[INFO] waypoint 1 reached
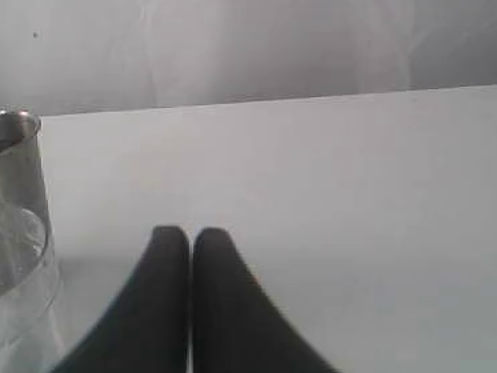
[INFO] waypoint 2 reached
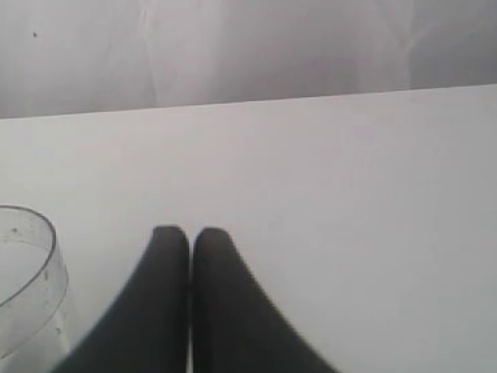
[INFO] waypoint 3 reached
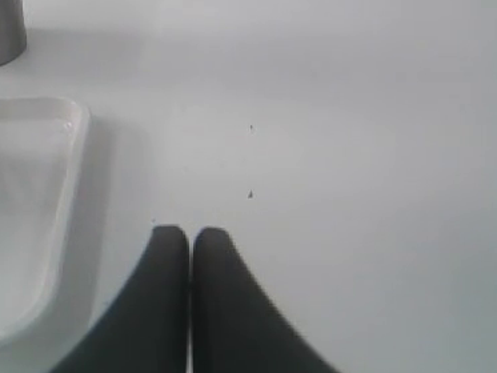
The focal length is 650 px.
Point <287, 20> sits 0.501 m from the camera.
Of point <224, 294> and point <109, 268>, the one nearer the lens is point <224, 294>.
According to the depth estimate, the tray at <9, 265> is 0.320 m from the camera.
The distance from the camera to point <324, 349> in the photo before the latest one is 0.393 m.
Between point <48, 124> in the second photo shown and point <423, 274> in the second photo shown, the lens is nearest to point <423, 274> in the second photo shown.
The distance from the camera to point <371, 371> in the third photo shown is 0.284 m.
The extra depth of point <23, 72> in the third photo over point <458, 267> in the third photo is 0.124 m.
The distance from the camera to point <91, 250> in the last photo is 0.328 m.
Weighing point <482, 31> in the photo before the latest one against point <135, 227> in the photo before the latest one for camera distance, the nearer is point <135, 227> in the photo before the latest one.
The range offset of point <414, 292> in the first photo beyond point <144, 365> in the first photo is 0.358 m.
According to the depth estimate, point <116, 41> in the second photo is 0.863 m from the camera.
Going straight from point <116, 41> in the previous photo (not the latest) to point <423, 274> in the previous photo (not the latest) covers 0.564 m.
